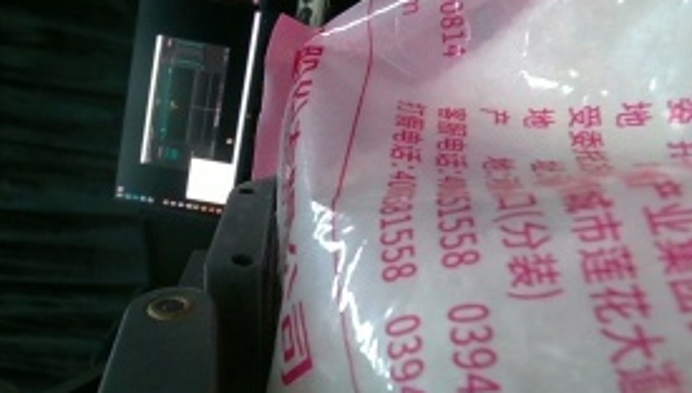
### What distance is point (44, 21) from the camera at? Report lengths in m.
1.8

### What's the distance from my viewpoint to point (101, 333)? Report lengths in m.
2.0

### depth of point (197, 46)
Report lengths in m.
1.6

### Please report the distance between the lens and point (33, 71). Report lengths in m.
1.9

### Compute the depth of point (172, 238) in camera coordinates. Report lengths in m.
1.8

